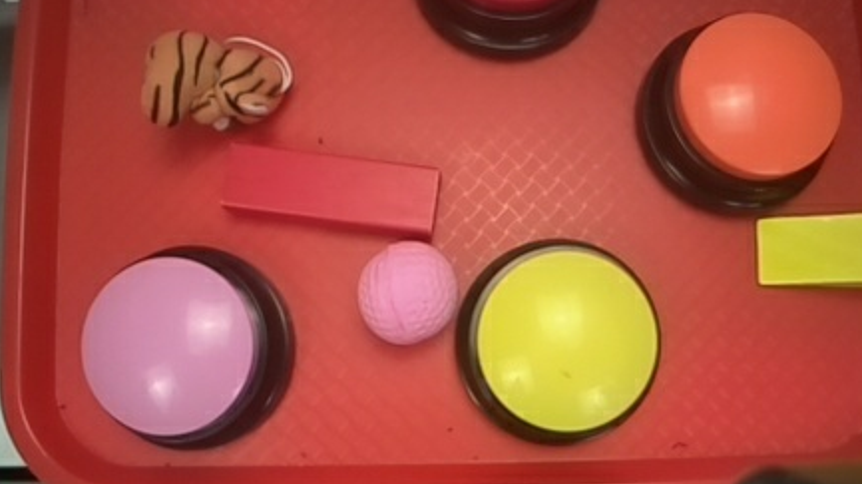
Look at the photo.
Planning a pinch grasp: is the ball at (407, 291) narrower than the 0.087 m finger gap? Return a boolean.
true
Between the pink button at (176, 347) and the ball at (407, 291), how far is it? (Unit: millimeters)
93
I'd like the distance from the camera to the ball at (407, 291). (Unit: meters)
0.249
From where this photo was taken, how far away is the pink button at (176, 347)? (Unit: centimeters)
25.2
